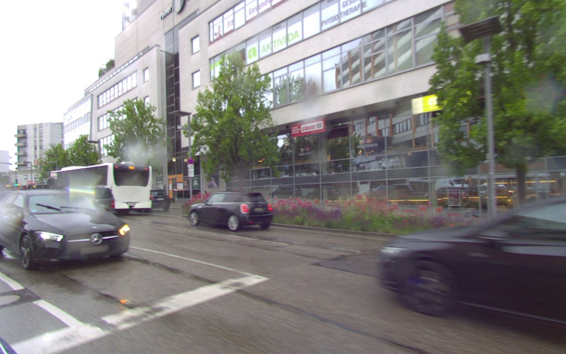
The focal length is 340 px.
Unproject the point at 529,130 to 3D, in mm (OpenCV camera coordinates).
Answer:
(7673, -1403, 10857)

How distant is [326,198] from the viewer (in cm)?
2549

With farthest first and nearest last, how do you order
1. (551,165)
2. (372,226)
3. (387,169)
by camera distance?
1. (387,169)
2. (551,165)
3. (372,226)

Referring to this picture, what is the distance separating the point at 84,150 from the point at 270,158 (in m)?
36.7

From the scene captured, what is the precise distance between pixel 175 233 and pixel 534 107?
447 inches

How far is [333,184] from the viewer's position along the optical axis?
26419mm

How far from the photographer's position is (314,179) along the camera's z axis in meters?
26.2

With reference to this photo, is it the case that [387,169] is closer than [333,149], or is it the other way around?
[387,169]

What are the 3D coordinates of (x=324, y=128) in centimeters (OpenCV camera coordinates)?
(282, -321, 2363)

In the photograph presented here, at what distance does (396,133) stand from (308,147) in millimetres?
6928

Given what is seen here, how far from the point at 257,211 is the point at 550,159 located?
570 inches

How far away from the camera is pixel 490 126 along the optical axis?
38.7ft

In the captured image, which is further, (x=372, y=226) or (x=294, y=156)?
(x=294, y=156)

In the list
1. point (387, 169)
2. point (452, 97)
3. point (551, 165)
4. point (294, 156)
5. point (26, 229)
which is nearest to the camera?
point (26, 229)

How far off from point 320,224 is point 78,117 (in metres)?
63.0

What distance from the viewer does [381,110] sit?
76.9 ft

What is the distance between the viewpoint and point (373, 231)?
1128 centimetres

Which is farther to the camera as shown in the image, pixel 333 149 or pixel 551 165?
pixel 333 149

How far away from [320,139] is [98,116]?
44.2 metres

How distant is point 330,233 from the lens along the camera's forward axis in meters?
12.1

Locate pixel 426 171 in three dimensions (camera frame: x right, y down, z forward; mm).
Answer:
(8481, -328, 20374)

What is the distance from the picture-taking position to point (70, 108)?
66.1 m

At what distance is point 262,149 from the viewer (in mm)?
23459
